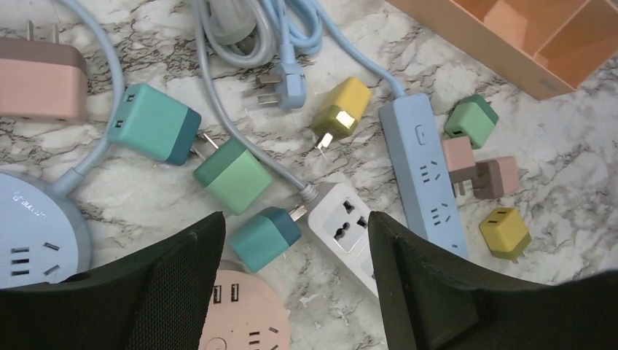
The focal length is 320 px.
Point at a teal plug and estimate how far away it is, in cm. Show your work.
Location: (264, 238)
Edges: (258, 214), (285, 249)
Size in the image = sqrt((285 - 258)^2 + (249 - 214)^2) = 44 px
Real size ≈ 3.2 cm
Distance = focal length * real size / size in the image = 320 * 3.2 / 44 = 23.3 cm
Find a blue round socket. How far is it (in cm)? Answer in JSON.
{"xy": [33, 233], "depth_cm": 18.0}
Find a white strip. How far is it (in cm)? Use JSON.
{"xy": [342, 230], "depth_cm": 26.0}
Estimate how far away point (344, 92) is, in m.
0.25
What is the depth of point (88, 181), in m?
0.22
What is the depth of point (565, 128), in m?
0.43
